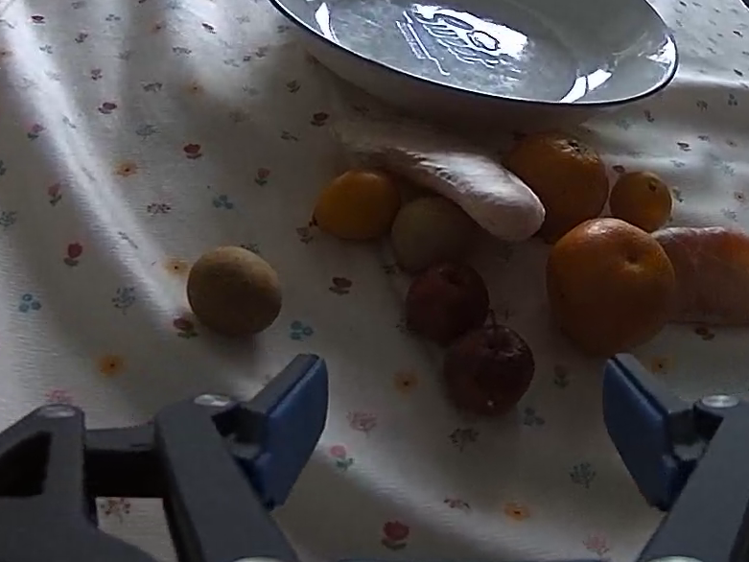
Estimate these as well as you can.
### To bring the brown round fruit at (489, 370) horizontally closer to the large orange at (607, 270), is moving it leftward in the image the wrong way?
yes

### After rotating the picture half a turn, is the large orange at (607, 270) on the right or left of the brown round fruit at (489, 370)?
left

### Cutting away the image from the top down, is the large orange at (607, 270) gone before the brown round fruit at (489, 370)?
yes

